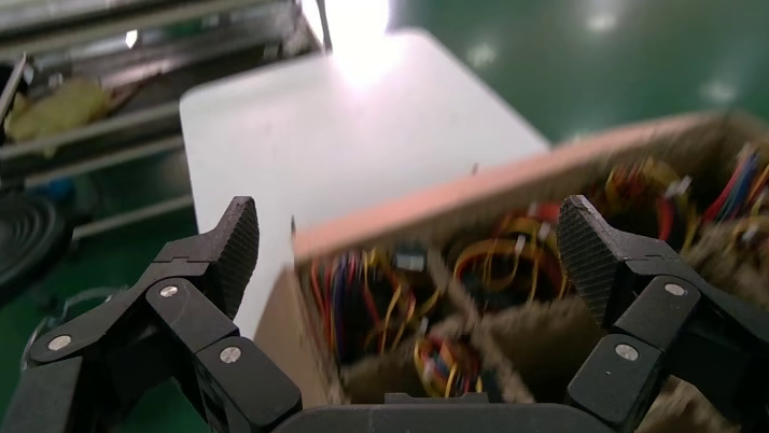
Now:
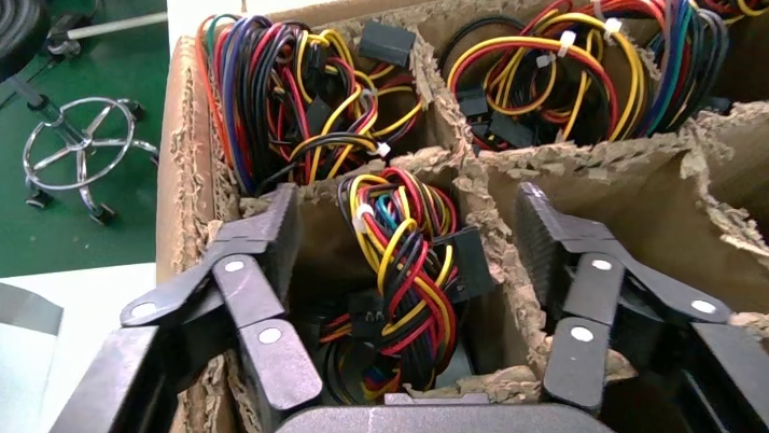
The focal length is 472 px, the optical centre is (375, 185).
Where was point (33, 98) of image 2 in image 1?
[43, 300]
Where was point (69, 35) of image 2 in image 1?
[73, 234]
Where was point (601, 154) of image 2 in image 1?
[555, 309]
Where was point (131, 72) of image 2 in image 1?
[127, 260]
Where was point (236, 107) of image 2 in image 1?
[340, 313]
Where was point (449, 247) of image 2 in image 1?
[478, 382]
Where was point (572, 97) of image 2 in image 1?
[531, 271]
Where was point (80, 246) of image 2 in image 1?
out of view
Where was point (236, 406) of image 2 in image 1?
out of view
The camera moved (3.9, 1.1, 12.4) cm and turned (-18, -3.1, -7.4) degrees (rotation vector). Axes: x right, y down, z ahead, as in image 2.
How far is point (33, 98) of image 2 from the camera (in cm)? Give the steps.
In image 1: (43, 300)
Lens distortion: small
With the camera's turn undone = (43, 300) rotated by (18, 3.1, 7.4) degrees = (81, 109)
Parallax in x = 81 - 33 = 48 px
Pixels from centre = 81 - 375 = -294 px
Depth = (focal length * move right - pixels from centre * move ahead) / parallax = (472 * 3.9 - (-294) * 12.4) / 48 = (1840.8 - (-3645.6)) / 48 = 5486.4 / 48 = 114.3 cm
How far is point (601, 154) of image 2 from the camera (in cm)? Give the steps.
In image 1: (555, 309)
Lens distortion: small
With the camera's turn undone = (555, 309) rotated by (18, 3.1, 7.4) degrees = (569, 183)
Parallax in x = 569 - 601 = -32 px
Pixels from centre = 569 - 375 = 194 px
Depth = (focal length * move right - pixels from centre * move ahead) / parallax = (472 * 3.9 - 194 * 12.4) / (-32) = (1840.8 - 2405.6) / (-32) = -564.8 / (-32) = 17.6 cm
